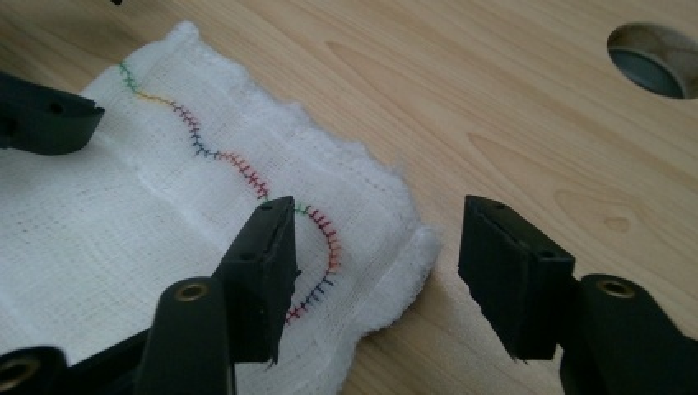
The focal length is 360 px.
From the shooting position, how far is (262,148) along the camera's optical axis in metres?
0.111

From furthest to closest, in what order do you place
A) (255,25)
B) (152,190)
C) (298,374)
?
(255,25)
(152,190)
(298,374)

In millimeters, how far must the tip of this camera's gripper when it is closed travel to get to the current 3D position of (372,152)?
37

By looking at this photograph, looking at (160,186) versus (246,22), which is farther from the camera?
(246,22)

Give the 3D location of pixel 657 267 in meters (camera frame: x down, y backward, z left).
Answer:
(0.024, -0.124, -0.108)

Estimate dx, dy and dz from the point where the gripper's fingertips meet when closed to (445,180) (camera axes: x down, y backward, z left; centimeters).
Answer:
(-1.5, -2.3, -2.8)

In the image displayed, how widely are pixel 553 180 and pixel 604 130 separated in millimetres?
37

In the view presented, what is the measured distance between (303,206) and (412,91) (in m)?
0.083

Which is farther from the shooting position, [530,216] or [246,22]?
[246,22]

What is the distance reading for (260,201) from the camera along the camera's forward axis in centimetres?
10.1

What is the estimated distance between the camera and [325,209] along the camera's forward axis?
9.8cm

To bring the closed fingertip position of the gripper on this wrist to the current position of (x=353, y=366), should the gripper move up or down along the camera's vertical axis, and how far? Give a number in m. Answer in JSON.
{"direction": "down", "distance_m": 0.036}

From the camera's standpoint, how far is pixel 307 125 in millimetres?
126

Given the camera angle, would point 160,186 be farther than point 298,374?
Yes

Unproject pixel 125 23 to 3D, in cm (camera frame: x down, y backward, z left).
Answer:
(-8.0, -16.2, 10.2)

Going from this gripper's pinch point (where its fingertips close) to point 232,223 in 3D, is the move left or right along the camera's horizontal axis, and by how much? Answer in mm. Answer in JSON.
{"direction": "left", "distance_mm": 41}

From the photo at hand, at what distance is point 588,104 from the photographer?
0.155 metres

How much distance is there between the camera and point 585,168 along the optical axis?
0.140 metres

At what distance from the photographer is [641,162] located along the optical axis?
143 millimetres

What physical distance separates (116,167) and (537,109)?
16.2 centimetres

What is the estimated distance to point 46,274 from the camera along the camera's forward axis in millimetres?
91

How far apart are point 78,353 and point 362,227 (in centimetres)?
7.5

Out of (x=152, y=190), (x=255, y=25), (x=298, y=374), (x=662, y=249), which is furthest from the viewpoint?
(x=255, y=25)

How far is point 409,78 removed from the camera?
156mm

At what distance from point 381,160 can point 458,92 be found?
5.0 cm

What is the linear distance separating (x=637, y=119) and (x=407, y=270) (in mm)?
133

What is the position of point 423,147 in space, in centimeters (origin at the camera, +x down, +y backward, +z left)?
(-2.0, -14.1, -3.0)
